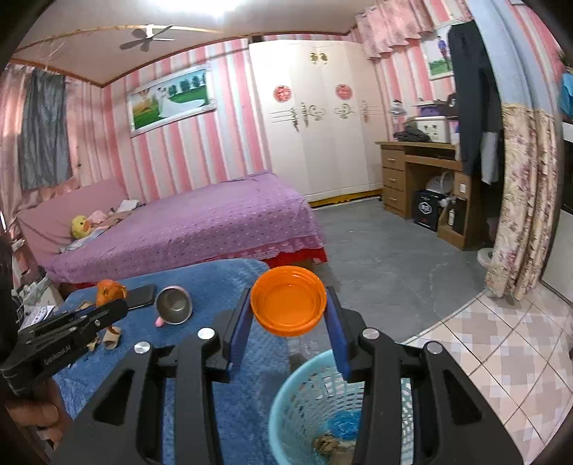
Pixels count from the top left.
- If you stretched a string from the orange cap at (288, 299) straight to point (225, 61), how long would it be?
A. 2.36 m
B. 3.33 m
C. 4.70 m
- B.
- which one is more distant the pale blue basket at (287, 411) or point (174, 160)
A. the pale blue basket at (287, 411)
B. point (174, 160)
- B.
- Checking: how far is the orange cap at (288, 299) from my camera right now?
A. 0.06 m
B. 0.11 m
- B.
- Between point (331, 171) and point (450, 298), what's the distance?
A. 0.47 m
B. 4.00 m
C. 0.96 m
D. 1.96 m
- D.
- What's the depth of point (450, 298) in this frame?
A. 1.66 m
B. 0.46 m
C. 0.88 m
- C.
